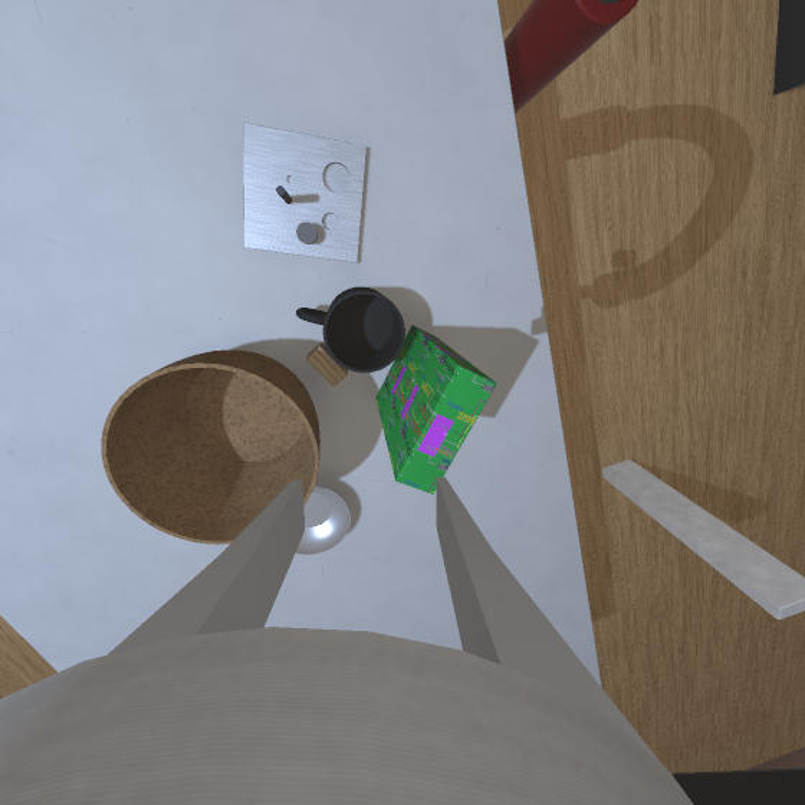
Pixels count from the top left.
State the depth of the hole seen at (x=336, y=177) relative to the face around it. 0.6 centimeters
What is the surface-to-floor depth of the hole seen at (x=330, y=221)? 0.6 centimeters
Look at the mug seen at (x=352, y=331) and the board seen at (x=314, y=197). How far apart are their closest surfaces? 2.9 centimeters
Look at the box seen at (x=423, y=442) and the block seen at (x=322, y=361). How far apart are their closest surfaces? 5.3 centimeters
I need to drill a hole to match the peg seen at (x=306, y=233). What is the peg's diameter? 2.3 centimeters
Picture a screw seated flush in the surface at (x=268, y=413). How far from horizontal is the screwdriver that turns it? 90 deg
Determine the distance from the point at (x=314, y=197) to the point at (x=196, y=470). 37.0 centimeters
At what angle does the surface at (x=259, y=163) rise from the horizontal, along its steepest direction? 0 deg
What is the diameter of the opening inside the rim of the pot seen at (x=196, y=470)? 19.8 centimeters
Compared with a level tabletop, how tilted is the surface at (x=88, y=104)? 0 deg
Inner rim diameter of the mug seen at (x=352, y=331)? 8.5 centimeters
